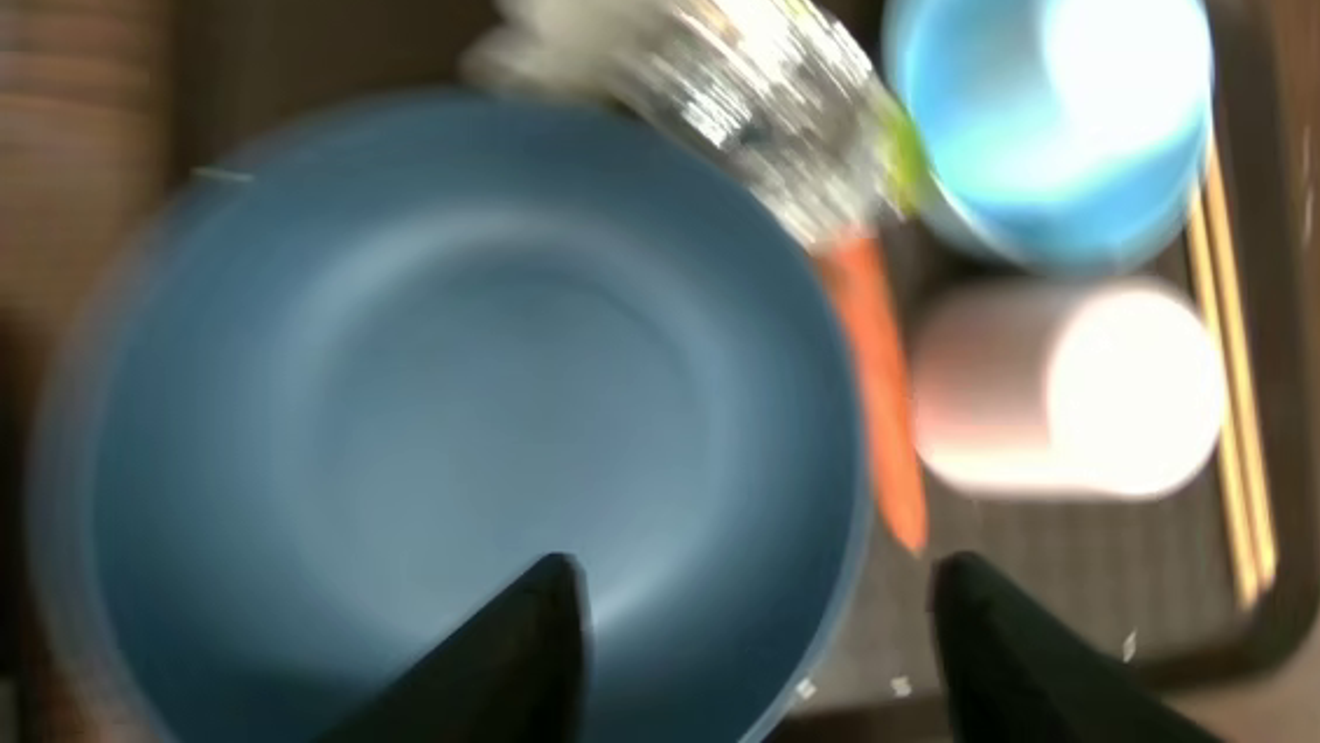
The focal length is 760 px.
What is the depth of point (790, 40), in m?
0.232
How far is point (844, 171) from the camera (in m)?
0.228
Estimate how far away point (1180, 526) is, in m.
0.303
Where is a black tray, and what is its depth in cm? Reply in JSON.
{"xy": [335, 8], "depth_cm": 24.1}
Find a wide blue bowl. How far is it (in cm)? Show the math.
Location: (459, 356)
Opposite edges: (45, 417), (858, 417)
Span in pixels = 858 - 45 = 813 px
Real span ≈ 23.5 cm
Depth = focal length × real span / span in pixels = 760 × 23.5 / 813 = 22.0 cm
